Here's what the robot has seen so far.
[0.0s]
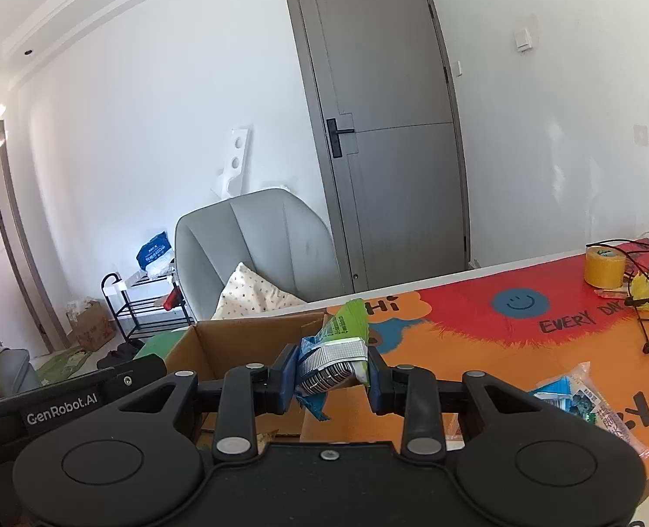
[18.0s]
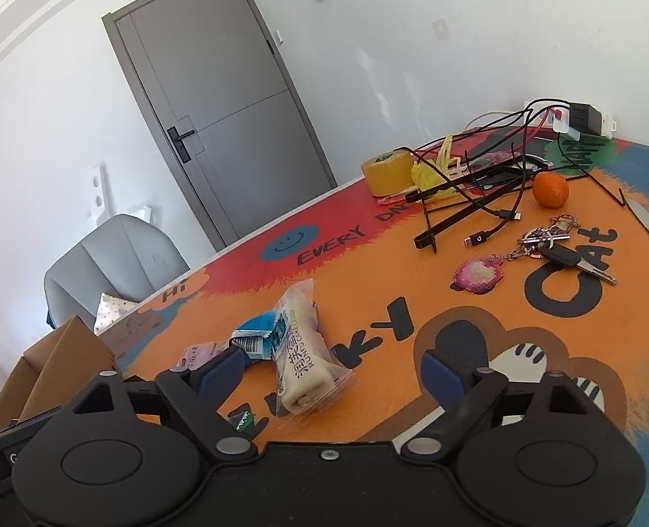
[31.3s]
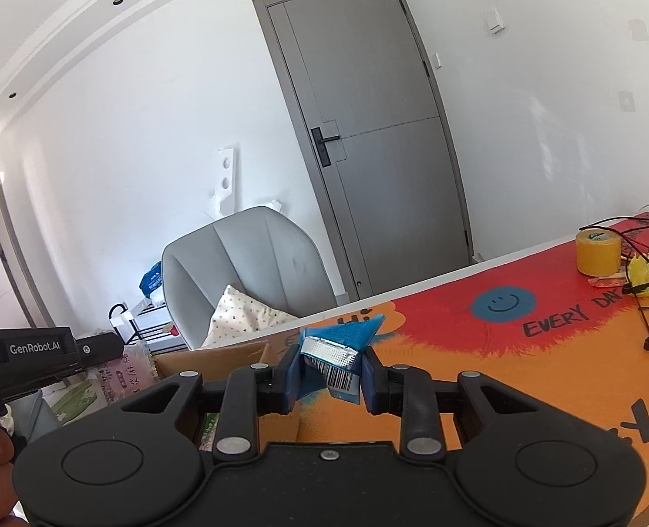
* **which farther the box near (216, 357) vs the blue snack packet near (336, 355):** box
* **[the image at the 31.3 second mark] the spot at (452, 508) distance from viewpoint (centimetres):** 3.8
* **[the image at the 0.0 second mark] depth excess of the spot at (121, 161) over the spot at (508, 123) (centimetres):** 58.9
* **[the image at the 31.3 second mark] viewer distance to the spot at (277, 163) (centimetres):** 177.0
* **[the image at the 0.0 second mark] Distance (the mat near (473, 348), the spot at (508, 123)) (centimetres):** 124.2
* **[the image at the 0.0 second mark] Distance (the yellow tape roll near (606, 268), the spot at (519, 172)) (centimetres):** 98.6
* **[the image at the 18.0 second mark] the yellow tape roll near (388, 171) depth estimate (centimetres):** 44.9
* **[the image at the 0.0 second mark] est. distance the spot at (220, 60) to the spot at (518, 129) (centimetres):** 161.0
